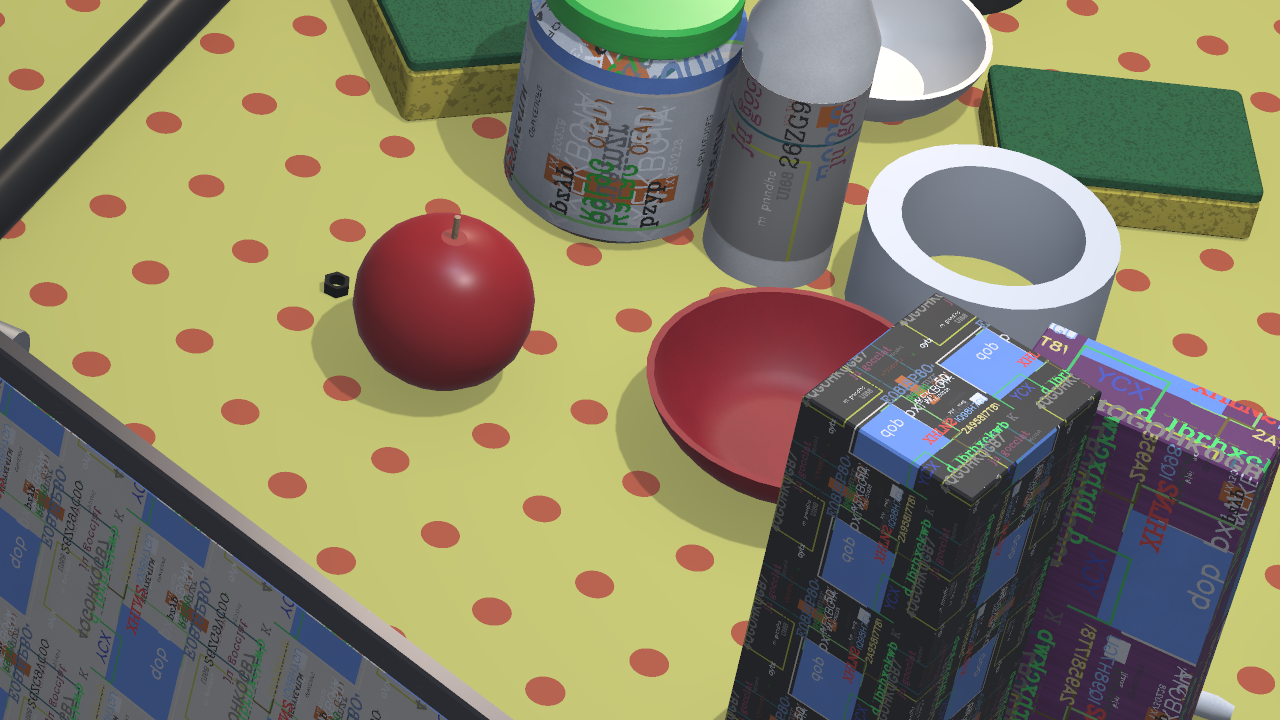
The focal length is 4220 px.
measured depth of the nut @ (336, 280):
5.5 feet
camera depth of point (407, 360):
5.3 feet
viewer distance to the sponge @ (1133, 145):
5.9 feet
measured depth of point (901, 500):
4.5 feet
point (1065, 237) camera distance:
5.7 feet
